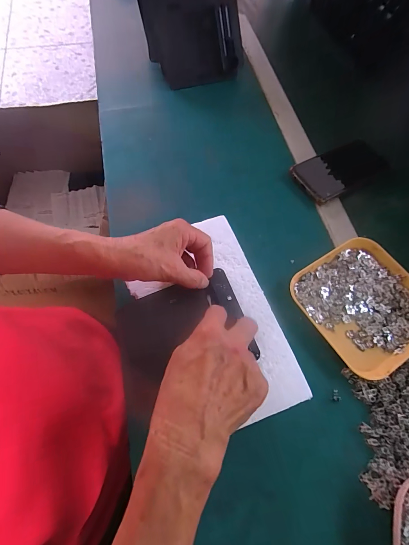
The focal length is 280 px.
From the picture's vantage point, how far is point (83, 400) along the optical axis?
318 mm

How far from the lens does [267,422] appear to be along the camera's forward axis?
1.015 feet

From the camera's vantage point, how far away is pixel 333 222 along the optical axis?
0.412 metres

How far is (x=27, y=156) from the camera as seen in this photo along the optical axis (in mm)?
888

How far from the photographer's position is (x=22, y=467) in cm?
21.2

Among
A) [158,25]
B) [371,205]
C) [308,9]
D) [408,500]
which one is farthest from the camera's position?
[308,9]

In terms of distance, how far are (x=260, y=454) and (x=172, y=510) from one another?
14.4 centimetres

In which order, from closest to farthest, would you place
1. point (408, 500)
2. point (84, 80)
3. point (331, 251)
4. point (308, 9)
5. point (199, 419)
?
1. point (199, 419)
2. point (408, 500)
3. point (331, 251)
4. point (308, 9)
5. point (84, 80)

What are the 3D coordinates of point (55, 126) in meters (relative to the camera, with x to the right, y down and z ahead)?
(-0.405, -0.399, 0.772)

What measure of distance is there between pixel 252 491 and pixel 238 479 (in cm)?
1.6

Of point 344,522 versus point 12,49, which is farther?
point 12,49

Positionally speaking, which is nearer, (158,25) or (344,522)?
(344,522)

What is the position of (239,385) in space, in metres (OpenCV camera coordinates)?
(0.027, 0.086, 0.216)

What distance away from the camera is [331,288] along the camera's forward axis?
0.356m

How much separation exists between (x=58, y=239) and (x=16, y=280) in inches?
13.85

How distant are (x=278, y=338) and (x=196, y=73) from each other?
52.2 centimetres

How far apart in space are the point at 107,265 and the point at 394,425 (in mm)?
335

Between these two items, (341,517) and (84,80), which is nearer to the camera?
(341,517)

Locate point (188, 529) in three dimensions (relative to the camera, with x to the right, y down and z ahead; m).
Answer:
(-0.010, 0.166, 0.183)

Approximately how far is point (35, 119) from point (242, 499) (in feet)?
2.987

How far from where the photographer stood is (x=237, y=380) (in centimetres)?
21.6

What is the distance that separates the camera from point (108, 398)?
35.2cm

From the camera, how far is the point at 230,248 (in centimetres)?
37.2
